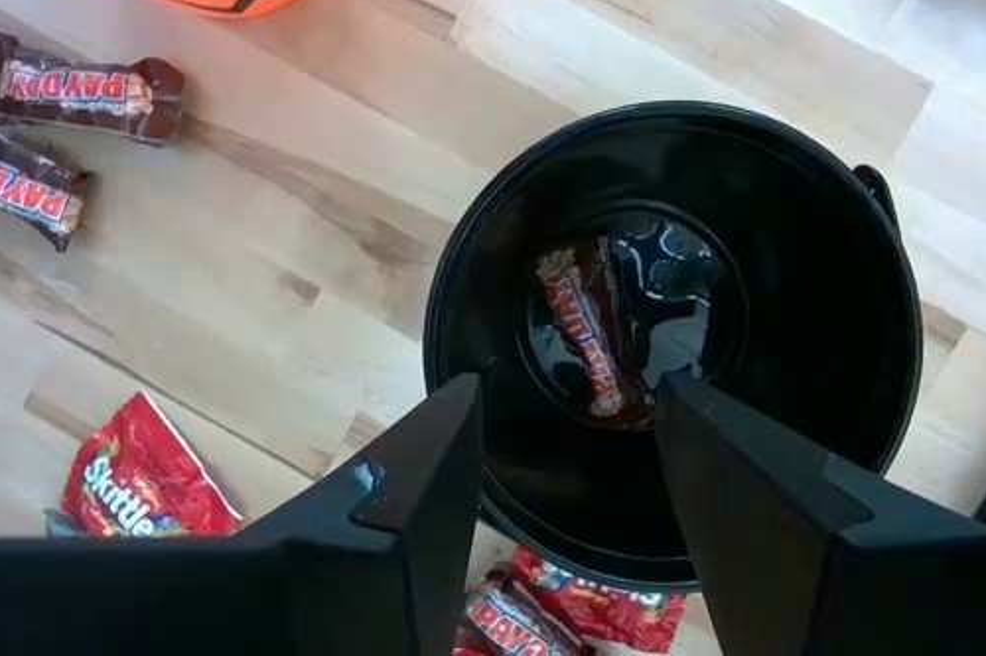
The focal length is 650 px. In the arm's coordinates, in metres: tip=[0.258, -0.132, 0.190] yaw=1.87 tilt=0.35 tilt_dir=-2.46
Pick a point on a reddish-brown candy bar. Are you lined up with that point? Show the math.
Reddish-brown candy bar: pixel (574, 270)
Where the gripper would land: (604, 328)
Gap right in the picture ≈ -0.013 m
Gap up in the picture ≈ 0.025 m
Picture right, in the arm's axes = (cos(yaw), sin(yaw)) = (cos(1.87), sin(1.87)) = (-0.295, 0.956)
Picture up, in the arm's axes = (-sin(yaw), cos(yaw)) = (-0.956, -0.295)
Move = gap right × picture right + gap up × picture up = -0.013 × (-0.295, 0.956) + 0.025 × (-0.956, -0.295) = (-0.020, -0.020) m
New position = tip + move = (0.258, -0.132) + (-0.020, -0.020) = (0.238, -0.152) m
Distance to move = √((-0.020)² + (-0.020)²) = 0.028 m
Lined up (within 0.02 m)? 0.028 ≥ 0.02, so no
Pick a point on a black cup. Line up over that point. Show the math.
Black cup: pixel (697, 164)
Where the gripper would land: (604, 328)
Gap right in the picture ≈ 0.033 m
Gap up in the picture ≈ 0.062 m
Picture right, in the arm's axes = (cos(yaw), sin(yaw)) = (cos(1.87), sin(1.87)) = (-0.295, 0.956)
Picture up, in the arm's axes = (-sin(yaw), cos(yaw)) = (-0.956, -0.295)
Move = gap right × picture right + gap up × picture up = 0.033 × (-0.295, 0.956) + 0.062 × (-0.956, -0.295) = (-0.069, 0.013) m
New position = tip + move = (0.258, -0.132) + (-0.069, 0.013) = (0.189, -0.119) m
Distance to move = √((-0.069)² + 0.013²) = 0.070 m
Lined up before moving (within 0.02 m)? 0.070 ≥ 0.02, so no
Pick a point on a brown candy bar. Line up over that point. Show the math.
Brown candy bar: pixel (115, 97)
Where the gripper would land: (604, 328)
Gap right in the picture ≈ -0.222 m
Gap up in the picture ≈ 0.103 m
Picture right, in the arm's axes = (cos(yaw), sin(yaw)) = (cos(1.87), sin(1.87)) = (-0.295, 0.956)
Picture up, in the arm's axes = (-sin(yaw), cos(yaw)) = (-0.956, -0.295)
Move = gap right × picture right + gap up × picture up = -0.222 × (-0.295, 0.956) + 0.103 × (-0.956, -0.295) = (-0.033, -0.243) m
New position = tip + move = (0.258, -0.132) + (-0.033, -0.243) = (0.225, -0.375) m
Distance to move = √((-0.033)² + (-0.243)²) = 0.245 m
Lined up before moving (within 0.02 m)? 0.245 ≥ 0.02, so no
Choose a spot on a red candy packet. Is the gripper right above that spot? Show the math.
Red candy packet: pixel (140, 489)
Where the gripper would land: (604, 328)
Gap right in the picture ≈ -0.224 m
Gap up in the picture ≈ -0.084 m
Picture right, in the arm's axes = (cos(yaw), sin(yaw)) = (cos(1.87), sin(1.87)) = (-0.295, 0.956)
Picture up, in the arm's axes = (-sin(yaw), cos(yaw)) = (-0.956, -0.295)
Move = gap right × picture right + gap up × picture up = -0.224 × (-0.295, 0.956) + (-0.084) × (-0.956, -0.295) = (0.146, -0.189) m
New position = tip + move = (0.258, -0.132) + (0.146, -0.189) = (0.404, -0.321) m
Distance to move = √(0.146² + (-0.189)²) = 0.239 m
Lined up (within 0.02 m)? 0.239 ≥ 0.02, so no
